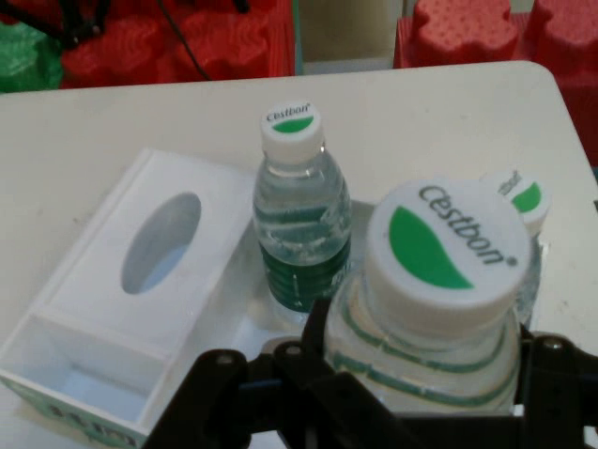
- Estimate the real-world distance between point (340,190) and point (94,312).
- About 7 in
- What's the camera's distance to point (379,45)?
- About 58 in
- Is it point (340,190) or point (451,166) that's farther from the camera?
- Point (451,166)
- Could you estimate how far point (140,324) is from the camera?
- About 14 in
